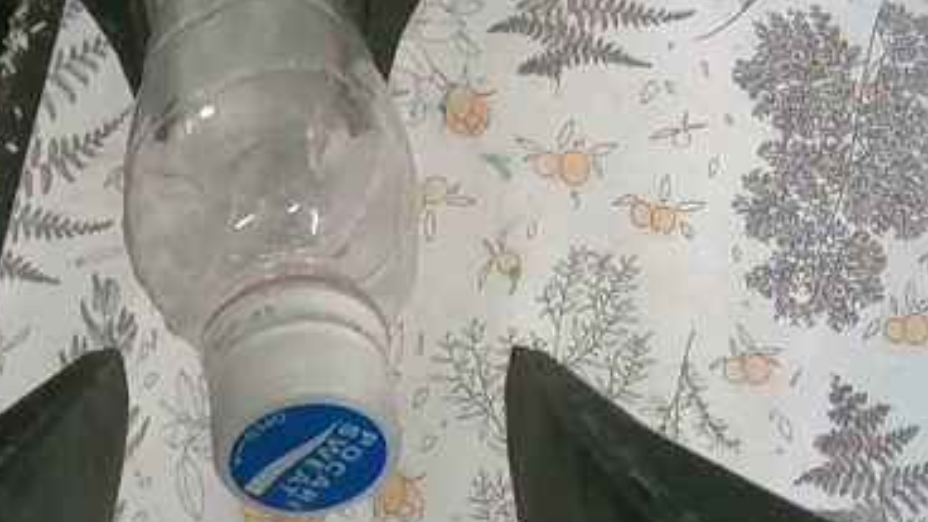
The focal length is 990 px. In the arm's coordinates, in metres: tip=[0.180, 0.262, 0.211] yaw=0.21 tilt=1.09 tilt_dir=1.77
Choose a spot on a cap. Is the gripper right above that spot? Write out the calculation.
Cap: pixel (293, 354)
Spot straight below the gripper: (317, 372)
Gap right in the image ≈ -0.003 m
Gap up in the image ≈ 0.003 m
Image right, in the arm's axes = (cos(yaw), sin(yaw)) = (cos(0.21), sin(0.21)) = (0.978, 0.208)
Image up, in the arm's axes = (-sin(yaw), cos(yaw)) = (-0.208, 0.978)
Move = gap right * image right + gap up * image up = -0.003 * (0.978, 0.208) + 0.003 * (-0.208, 0.978) = (-0.004, 0.002) m
Goal = tip + move = (0.180, 0.262) + (-0.004, 0.002) = (0.176, 0.264) m
Distance to move = sqrt((-0.004)^2 + 0.002^2) = 0.004 m
Lined up (within 0.02 m)? 0.004 < 0.02, so yes
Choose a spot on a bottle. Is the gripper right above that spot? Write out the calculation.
Bottle: pixel (271, 170)
Spot straight below the gripper: (317, 372)
Gap right in the image ≈ -0.008 m
Gap up in the image ≈ 0.038 m
Image right, in the arm's axes = (cos(yaw), sin(yaw)) = (cos(0.21), sin(0.21)) = (0.978, 0.208)
Image up, in the arm's axes = (-sin(yaw), cos(yaw)) = (-0.208, 0.978)
Move = gap right * image right + gap up * image up = -0.008 * (0.978, 0.208) + 0.038 * (-0.208, 0.978) = (-0.016, 0.035) m
Goal = tip + move = (0.180, 0.262) + (-0.016, 0.035) = (0.164, 0.297) m
Distance to move = sqrt((-0.016)^2 + 0.035^2) = 0.038 m
Lined up (within 0.02 m)? 0.038 >= 0.02, so no
